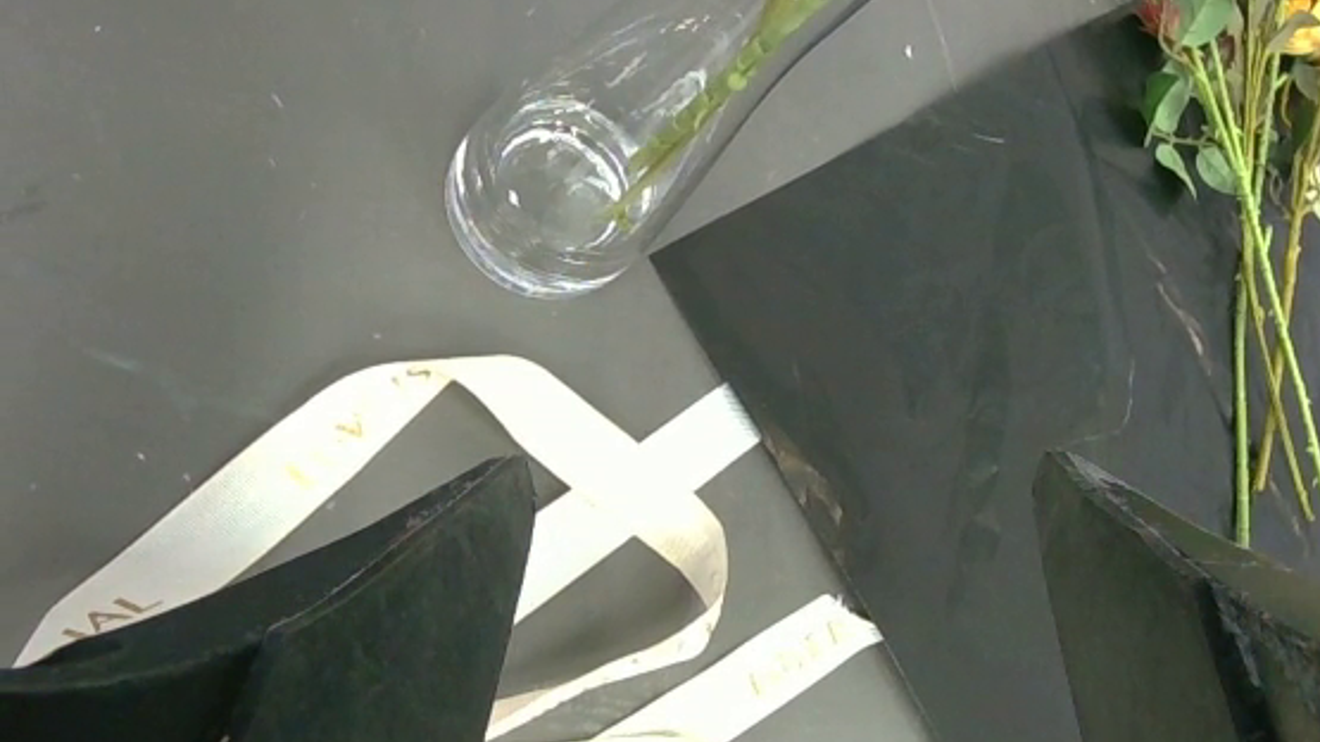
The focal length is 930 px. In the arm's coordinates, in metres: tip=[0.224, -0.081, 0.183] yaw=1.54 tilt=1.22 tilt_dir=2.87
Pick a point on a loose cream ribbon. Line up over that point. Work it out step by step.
Loose cream ribbon: at (598, 545)
Spot straight below the gripper: (494, 549)
Gap right in the image ~ 0.034 m
Gap up in the image ~ 0.003 m
Image right, in the arm's axes = (cos(yaw), sin(yaw)) = (cos(1.54), sin(1.54)) = (0.031, 1.000)
Image up, in the arm's axes = (-sin(yaw), cos(yaw)) = (-1.000, 0.031)
Move = gap right * image right + gap up * image up = 0.034 * (0.031, 1.000) + 0.003 * (-1.000, 0.031) = (-0.002, 0.034) m
New position = tip + move = (0.224, -0.081) + (-0.002, 0.034) = (0.222, -0.047) m
Length of the move = sqrt((-0.002)**2 + 0.034**2) = 0.034 m
Lined up to begin with (within 0.02 m)? 0.034 >= 0.02, so no
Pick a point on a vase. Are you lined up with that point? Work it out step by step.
Vase: at (572, 179)
Spot straight below the gripper: (494, 549)
Gap right in the image ~ 0.009 m
Gap up in the image ~ 0.118 m
Image right, in the arm's axes = (cos(yaw), sin(yaw)) = (cos(1.54), sin(1.54)) = (0.031, 1.000)
Image up, in the arm's axes = (-sin(yaw), cos(yaw)) = (-1.000, 0.031)
Move = gap right * image right + gap up * image up = 0.009 * (0.031, 1.000) + 0.118 * (-1.000, 0.031) = (-0.118, 0.013) m
New position = tip + move = (0.224, -0.081) + (-0.118, 0.013) = (0.106, -0.068) m
Length of the move = sqrt((-0.118)**2 + 0.013**2) = 0.119 m
Lined up (within 0.02 m)? 0.119 >= 0.02, so no
